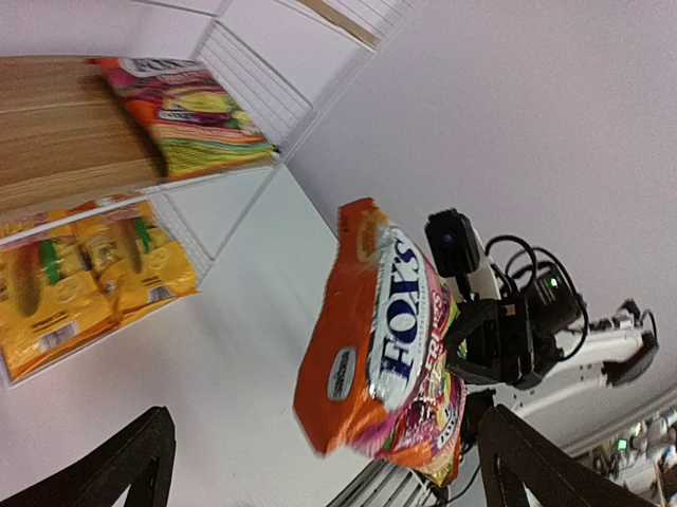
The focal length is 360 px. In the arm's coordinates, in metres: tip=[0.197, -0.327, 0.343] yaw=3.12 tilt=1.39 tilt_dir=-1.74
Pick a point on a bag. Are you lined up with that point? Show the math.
Bag: at (381, 338)
Where the gripper would land if lowered vertically: (119, 501)
Error right in the image ≈ 0.034 m
Error up in the image ≈ 0.054 m
Image right, in the arm's axes = (cos(yaw), sin(yaw)) = (cos(3.12), sin(3.12)) = (-1.000, 0.022)
Image up, in the arm's axes = (-sin(yaw), cos(yaw)) = (-0.022, -1.000)
Move = error right × image right + error up × image up = 0.034 × (-1.000, 0.022) + 0.054 × (-0.022, -1.000) = (-0.035, -0.053) m
Goal = tip + move = (0.197, -0.327) + (-0.035, -0.053) = (0.162, -0.380) m
Length of the move = √((-0.035)² + (-0.053)²) = 0.064 m
Lined up (within 0.02 m)? 0.064 ≥ 0.02, so no
